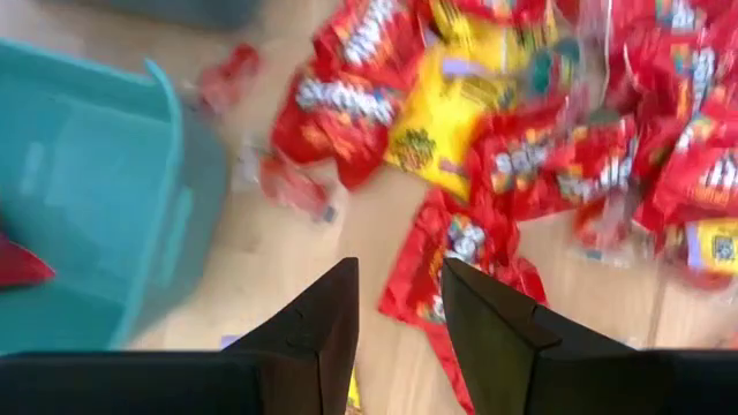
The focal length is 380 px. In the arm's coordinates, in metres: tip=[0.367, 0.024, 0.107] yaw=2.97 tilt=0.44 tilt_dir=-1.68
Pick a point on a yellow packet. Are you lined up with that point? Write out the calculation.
Yellow packet: pixel (710, 234)
Spot straight below the gripper: (395, 261)
Offset right in the picture ≈ 0.167 m
Offset up in the picture ≈ 0.015 m
Picture right, in the arm's axes = (cos(yaw), sin(yaw)) = (cos(2.97), sin(2.97)) = (-0.985, 0.171)
Picture up, in the arm's axes = (-sin(yaw), cos(yaw)) = (-0.171, -0.985)
Move = offset right × picture right + offset up × picture up = 0.167 × (-0.985, 0.171) + 0.015 × (-0.171, -0.985) = (-0.167, 0.014) m
Goal = tip + move = (0.367, 0.024) + (-0.167, 0.014) = (0.200, 0.038) m
Distance to move = √((-0.167)² + 0.014²) = 0.168 m
Lined up (within 0.02 m)? 0.168 ≥ 0.02, so no
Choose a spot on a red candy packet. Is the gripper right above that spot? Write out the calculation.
Red candy packet: pixel (339, 111)
Spot straight below the gripper: (395, 261)
Offset right in the picture ≈ -0.030 m
Offset up in the picture ≈ 0.082 m
Picture right, in the arm's axes = (cos(yaw), sin(yaw)) = (cos(2.97), sin(2.97)) = (-0.985, 0.171)
Picture up, in the arm's axes = (-sin(yaw), cos(yaw)) = (-0.171, -0.985)
Move = offset right × picture right + offset up × picture up = -0.030 × (-0.985, 0.171) + 0.082 × (-0.171, -0.985) = (0.016, -0.086) m
Goal = tip + move = (0.367, 0.024) + (0.016, -0.086) = (0.383, -0.062) m
Distance to move = √(0.016² + (-0.086)²) = 0.087 m
Lined up (within 0.02 m)? 0.087 ≥ 0.02, so no
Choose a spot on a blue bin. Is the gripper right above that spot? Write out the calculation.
Blue bin: pixel (113, 156)
Spot straight below the gripper: (395, 261)
Offset right in the picture ≈ -0.174 m
Offset up in the picture ≈ 0.064 m
Picture right, in the arm's axes = (cos(yaw), sin(yaw)) = (cos(2.97), sin(2.97)) = (-0.985, 0.171)
Picture up, in the arm's axes = (-sin(yaw), cos(yaw)) = (-0.171, -0.985)
Move = offset right × picture right + offset up × picture up = -0.174 × (-0.985, 0.171) + 0.064 × (-0.171, -0.985) = (0.160, -0.093) m
Goal = tip + move = (0.367, 0.024) + (0.160, -0.093) = (0.527, -0.069) m
Distance to move = √(0.160² + (-0.093)²) = 0.185 m
Lined up (within 0.02 m)? 0.185 ≥ 0.02, so no
